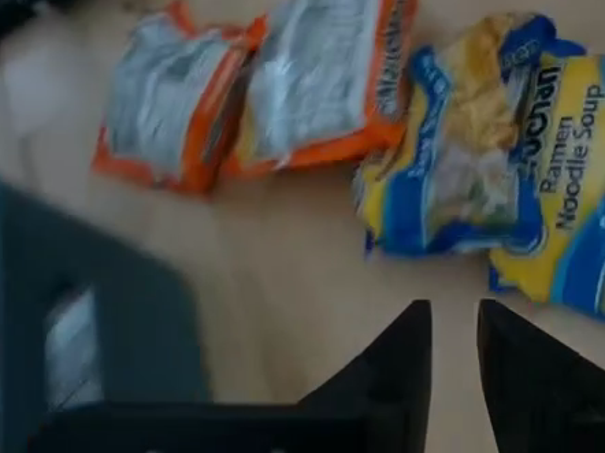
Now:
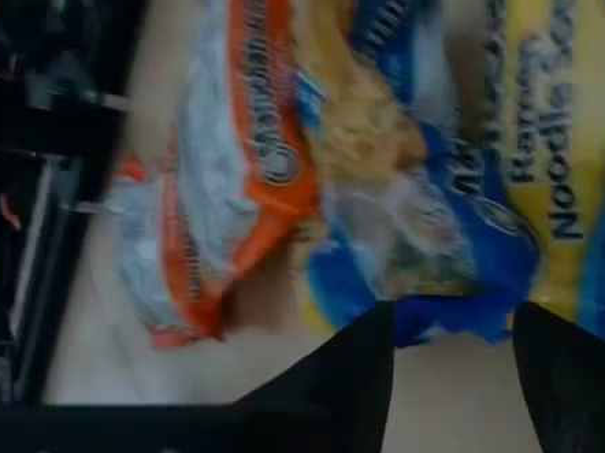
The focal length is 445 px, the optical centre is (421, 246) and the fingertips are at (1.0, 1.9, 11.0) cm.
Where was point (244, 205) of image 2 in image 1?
[356, 121]
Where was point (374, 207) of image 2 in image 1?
[463, 160]
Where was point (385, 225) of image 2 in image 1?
[466, 173]
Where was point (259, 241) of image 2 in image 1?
[334, 149]
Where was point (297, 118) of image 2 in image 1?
[413, 83]
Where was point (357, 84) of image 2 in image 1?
[496, 90]
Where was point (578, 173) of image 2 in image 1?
[583, 194]
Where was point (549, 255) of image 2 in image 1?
[549, 236]
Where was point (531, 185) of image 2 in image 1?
[553, 195]
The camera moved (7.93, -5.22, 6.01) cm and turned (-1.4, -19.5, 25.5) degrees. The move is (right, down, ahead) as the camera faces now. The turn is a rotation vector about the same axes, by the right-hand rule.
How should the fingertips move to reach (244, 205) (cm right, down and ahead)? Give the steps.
In image 1: (356, 121)
Lens distortion: small
Corrected for the turn = (356, 121) rotated by (1.4, 19.5, -25.5) degrees = (454, 118)
Disparity in x = 454 - 244 = 210 px
Pixels from centre = 454 - 421 = 33 px
Depth = (focal length * move right - pixels from centre * move ahead) / disparity = (445 * 7.93 - 33 * 6.01) / 210 = (3528.85 - 198.33) / 210 = 3330.52 / 210 = 15.9 cm
Right of the camera = (x - centre x) * depth / focal length = (244 - 421) * 15.9 / 445 = -6.3 cm
Down from the camera = (y - centre y) * depth / focal length = (205 - 246) * 15.9 / 445 = -1.5 cm
Offset = (right, down, depth) - fingertips = (-6.3, -1.5, 15.9) - (1.0, 1.9, 11.0) = (-7.3, -3.4, 4.9) cm
Between the fingers? no
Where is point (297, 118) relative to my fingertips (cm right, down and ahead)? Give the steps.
In image 1: (413, 83)
Lens distortion: small
Corrected for the turn = (413, 83) rotated by (1.4, 19.5, -25.5) degrees = (488, 53)
Disparity in x = 488 - 297 = 191 px
Pixels from centre = 488 - 421 = 67 px
Depth = (focal length * move right - pixels from centre * move ahead) / disparity = (445 * 7.93 - 67 * 6.01) / 191 = (3528.85 - 402.67) / 191 = 3126.18 / 191 = 16.4 cm
Right of the camera = (x - centre x) * depth / focal length = (297 - 421) * 16.4 / 445 = -4.6 cm
Down from the camera = (y - centre y) * depth / focal length = (118 - 246) * 16.4 / 445 = -4.7 cm
Offset = (right, down, depth) - fingertips = (-4.6, -4.7, 16.4) - (1.0, 1.9, 11.0) = (-5.6, -6.6, 5.4) cm
Between the fingers? no
